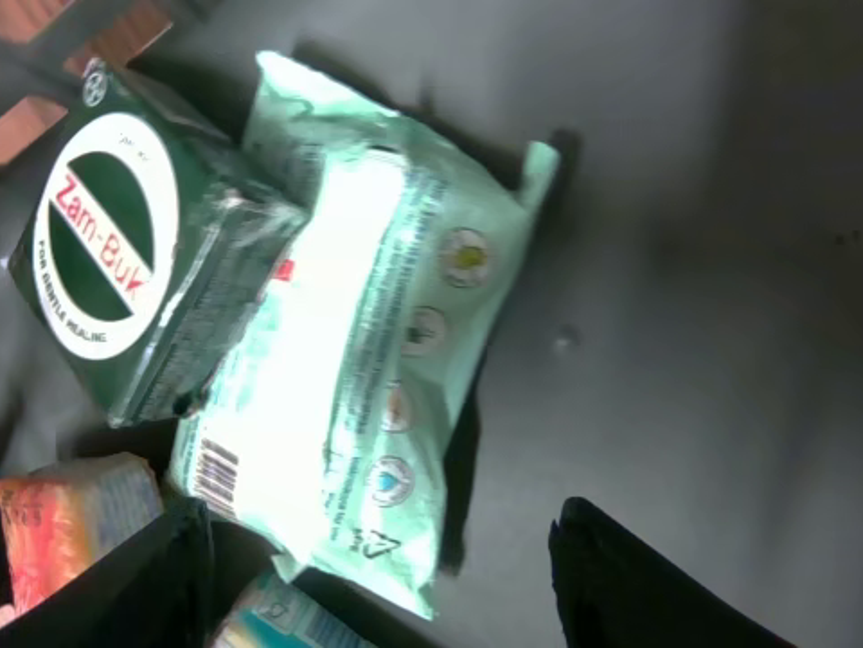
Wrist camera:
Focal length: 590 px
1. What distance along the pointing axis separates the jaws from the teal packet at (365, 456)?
3.8 cm
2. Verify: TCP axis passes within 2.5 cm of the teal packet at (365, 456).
yes
